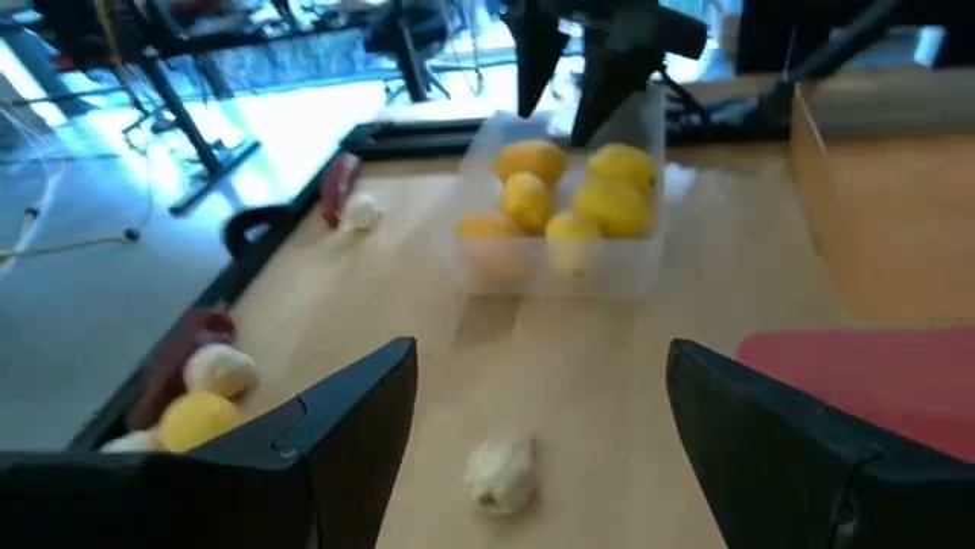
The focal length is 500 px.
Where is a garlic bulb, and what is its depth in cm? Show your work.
Position in the image: (503, 471)
Opposite edges: (463, 477), (533, 475)
Apparent size = sqrt((533 - 463)**2 + (477 - 475)**2) = 70 px
Physical size ~ 4.0 cm
Distance from the camera = focal length * physical size / apparent size = 500 * 4.0 / 70 = 28.6 cm
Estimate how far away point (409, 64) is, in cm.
213.4
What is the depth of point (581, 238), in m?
0.397
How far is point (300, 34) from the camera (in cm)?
173.7
